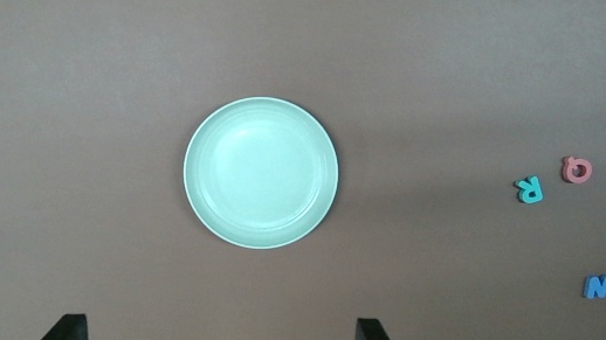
Operator: As a diptych made by cutting this image in two, which panel omits the blue letter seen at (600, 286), right or left?
Options: right | left
Robot: left
Operator: If the blue letter were dragged vertically to the bottom of the photo, would the bottom-right quarter contain it?
Options: no | yes
Robot: yes
